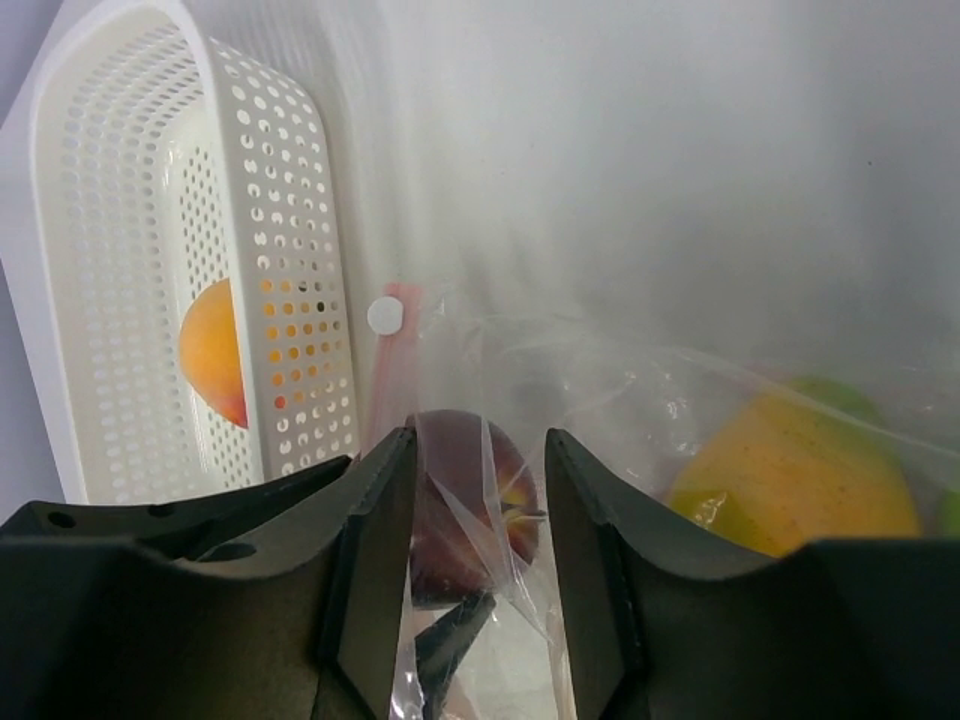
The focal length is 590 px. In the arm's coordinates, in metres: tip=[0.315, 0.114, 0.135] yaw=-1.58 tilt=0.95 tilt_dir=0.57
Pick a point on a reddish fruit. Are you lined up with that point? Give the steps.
Reddish fruit: pixel (447, 570)
Where the gripper would land if lowered straight down: (659, 383)
Offset right in the picture ≈ -0.034 m
Offset up in the picture ≈ -0.053 m
Picture right, in the arm's axes = (cos(yaw), sin(yaw)) = (cos(-1.58), sin(-1.58)) = (-0.009, -1.000)
Picture up, in the arm's axes = (-sin(yaw), cos(yaw)) = (1.000, -0.009)
Move = offset right × picture right + offset up × picture up = -0.034 × (-0.009, -1.000) + (-0.053) × (1.000, -0.009) = (-0.053, 0.034) m
New position = tip + move = (0.315, 0.114) + (-0.053, 0.034) = (0.262, 0.148) m
Distance to move = √((-0.053)² + 0.034²) = 0.063 m
Lined up (within 0.02 m)? 0.063 ≥ 0.02, so no
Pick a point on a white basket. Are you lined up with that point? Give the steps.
White basket: pixel (182, 179)
Where the gripper would land if lowered straight down: (659, 383)
Offset right in the picture ≈ -0.361 m
Offset up in the picture ≈ 0.124 m
Picture right, in the arm's axes = (cos(yaw), sin(yaw)) = (cos(-1.58), sin(-1.58)) = (-0.009, -1.000)
Picture up, in the arm's axes = (-sin(yaw), cos(yaw)) = (1.000, -0.009)
Move = offset right × picture right + offset up × picture up = -0.361 × (-0.009, -1.000) + 0.124 × (1.000, -0.009) = (0.127, 0.360) m
New position = tip + move = (0.315, 0.114) + (0.127, 0.360) = (0.442, 0.474) m
Distance to move = √(0.127² + 0.360²) = 0.382 m
Lined up (within 0.02 m)? 0.382 ≥ 0.02, so no
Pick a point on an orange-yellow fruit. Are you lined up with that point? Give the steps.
Orange-yellow fruit: pixel (207, 330)
Where the gripper would land if lowered straight down: (659, 383)
Offset right in the picture ≈ -0.203 m
Offset up in the picture ≈ 0.020 m
Picture right, in the arm's axes = (cos(yaw), sin(yaw)) = (cos(-1.58), sin(-1.58)) = (-0.009, -1.000)
Picture up, in the arm's axes = (-sin(yaw), cos(yaw)) = (1.000, -0.009)
Move = offset right × picture right + offset up × picture up = -0.203 × (-0.009, -1.000) + 0.020 × (1.000, -0.009) = (0.022, 0.203) m
New position = tip + move = (0.315, 0.114) + (0.022, 0.203) = (0.337, 0.317) m
Distance to move = √(0.022² + 0.203²) = 0.204 m
Lined up (within 0.02 m)? 0.204 ≥ 0.02, so no
